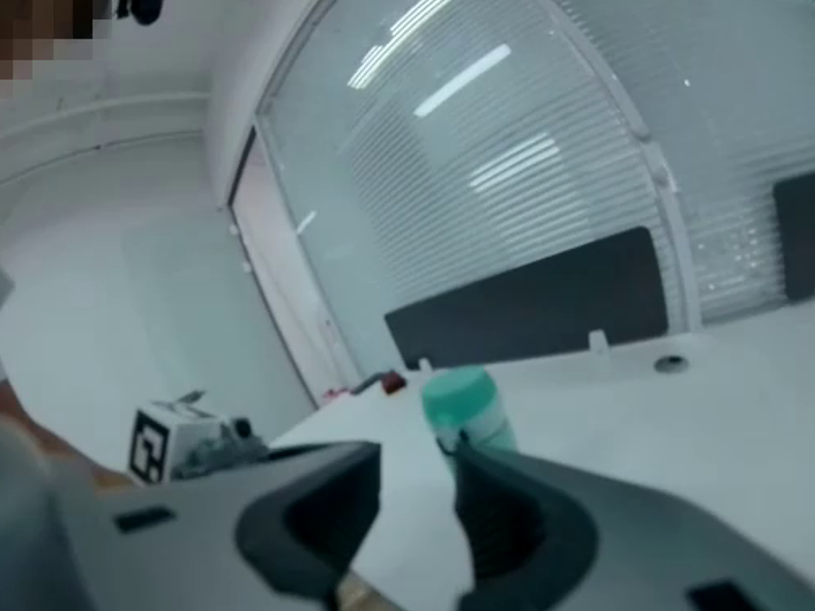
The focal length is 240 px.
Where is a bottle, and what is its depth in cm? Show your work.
Position in the image: (466, 410)
Edges: (426, 420), (501, 405)
Apparent span = √((501 − 426)² + (420 − 405)²) = 76 px
True span ≈ 5.3 cm
Depth = focal length × true span ÷ apparent span = 240 × 5.3 ÷ 76 = 16.7 cm
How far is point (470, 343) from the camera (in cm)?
70.6
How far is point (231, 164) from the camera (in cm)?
133.1
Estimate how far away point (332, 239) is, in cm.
97.1
